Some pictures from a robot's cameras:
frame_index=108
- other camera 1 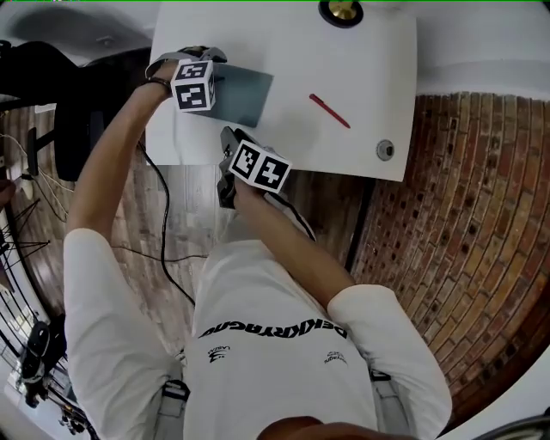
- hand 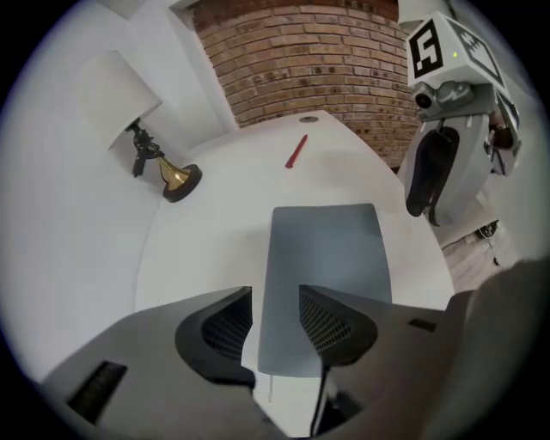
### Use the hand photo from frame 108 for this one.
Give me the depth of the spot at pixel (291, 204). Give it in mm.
218 millimetres

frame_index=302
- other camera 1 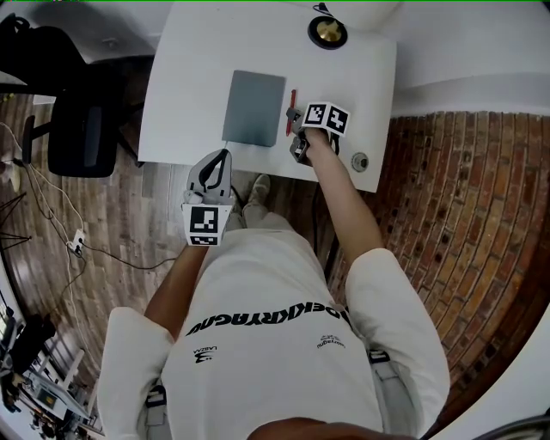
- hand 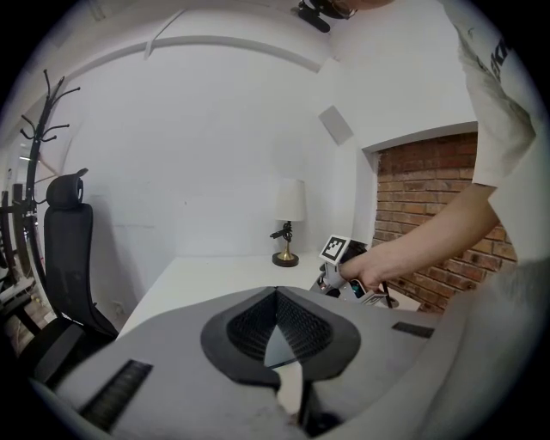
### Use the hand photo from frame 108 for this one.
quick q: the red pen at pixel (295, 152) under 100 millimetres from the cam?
no

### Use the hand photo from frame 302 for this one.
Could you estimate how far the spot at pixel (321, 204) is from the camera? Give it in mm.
787 millimetres

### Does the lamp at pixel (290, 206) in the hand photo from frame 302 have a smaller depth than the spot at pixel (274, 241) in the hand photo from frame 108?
no

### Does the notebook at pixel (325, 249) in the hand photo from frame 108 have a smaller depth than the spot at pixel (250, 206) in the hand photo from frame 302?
yes

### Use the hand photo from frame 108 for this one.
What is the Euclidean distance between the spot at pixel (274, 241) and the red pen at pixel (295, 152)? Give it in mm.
220 millimetres

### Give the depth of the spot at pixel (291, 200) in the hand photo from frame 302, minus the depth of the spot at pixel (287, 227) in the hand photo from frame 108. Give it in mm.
340 millimetres

